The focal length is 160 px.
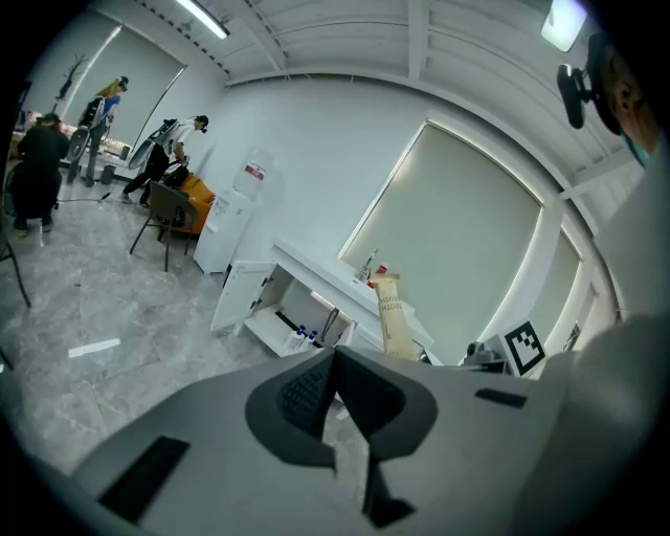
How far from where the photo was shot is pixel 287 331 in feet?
3.565

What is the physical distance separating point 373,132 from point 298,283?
158.6cm

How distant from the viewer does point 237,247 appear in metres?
1.552

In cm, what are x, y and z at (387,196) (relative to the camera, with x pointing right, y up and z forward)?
(48.4, 66.2, 132.4)

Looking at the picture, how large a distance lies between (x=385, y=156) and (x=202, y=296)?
6.543 feet

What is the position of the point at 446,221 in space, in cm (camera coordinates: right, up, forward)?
(100.1, 42.5, 121.2)

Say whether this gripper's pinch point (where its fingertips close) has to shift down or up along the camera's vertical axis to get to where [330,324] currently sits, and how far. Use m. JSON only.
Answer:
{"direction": "down", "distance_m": 0.392}

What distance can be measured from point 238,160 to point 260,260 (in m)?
1.338

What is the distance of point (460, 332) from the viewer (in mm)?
1208

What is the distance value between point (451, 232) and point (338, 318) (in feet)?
4.082

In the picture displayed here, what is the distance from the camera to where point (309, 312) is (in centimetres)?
136.3

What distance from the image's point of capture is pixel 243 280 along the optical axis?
71.5 centimetres

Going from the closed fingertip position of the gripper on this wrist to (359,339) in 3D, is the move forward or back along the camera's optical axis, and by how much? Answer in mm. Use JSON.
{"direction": "forward", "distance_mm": 654}

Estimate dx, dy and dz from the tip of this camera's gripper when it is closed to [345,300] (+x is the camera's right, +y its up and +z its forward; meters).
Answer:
(0.049, -0.110, 0.676)

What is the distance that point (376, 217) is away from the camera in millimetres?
1354

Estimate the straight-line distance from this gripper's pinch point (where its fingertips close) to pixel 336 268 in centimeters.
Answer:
100.0

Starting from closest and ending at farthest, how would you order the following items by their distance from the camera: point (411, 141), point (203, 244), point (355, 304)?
point (355, 304), point (411, 141), point (203, 244)

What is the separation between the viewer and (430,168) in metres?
1.217

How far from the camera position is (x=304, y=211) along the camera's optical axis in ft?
4.455

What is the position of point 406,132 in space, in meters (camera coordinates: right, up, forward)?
(0.682, 1.295, 1.142)

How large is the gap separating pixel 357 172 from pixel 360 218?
1.407ft

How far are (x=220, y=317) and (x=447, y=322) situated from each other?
1739 millimetres

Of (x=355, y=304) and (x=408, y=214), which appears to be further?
(x=408, y=214)

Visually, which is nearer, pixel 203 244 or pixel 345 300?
pixel 345 300

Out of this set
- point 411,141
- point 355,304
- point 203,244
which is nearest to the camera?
point 355,304

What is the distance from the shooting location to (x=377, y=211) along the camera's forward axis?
1.351m
